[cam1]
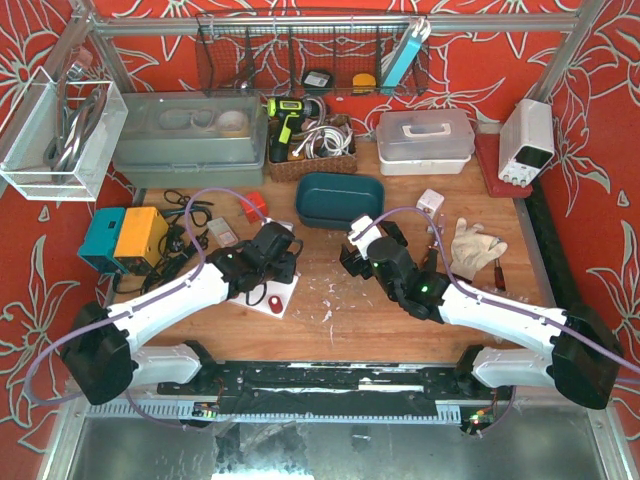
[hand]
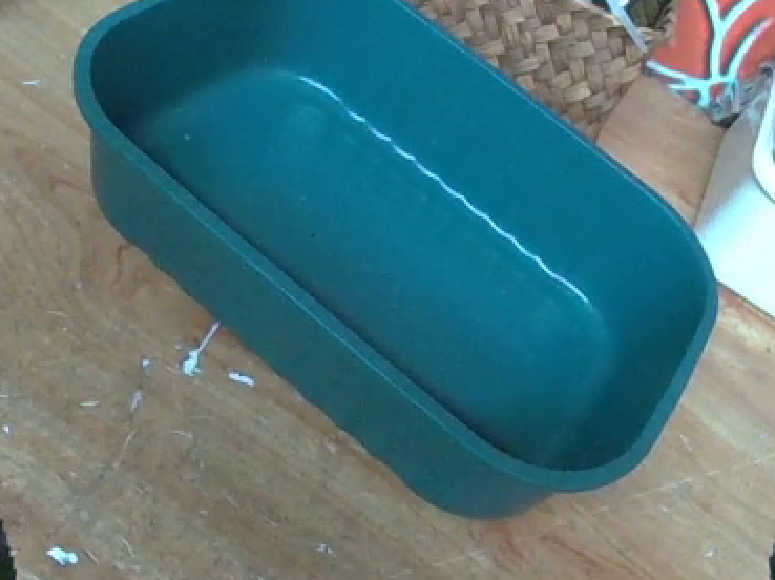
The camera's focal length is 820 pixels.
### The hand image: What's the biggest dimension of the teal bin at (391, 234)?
24.2 cm

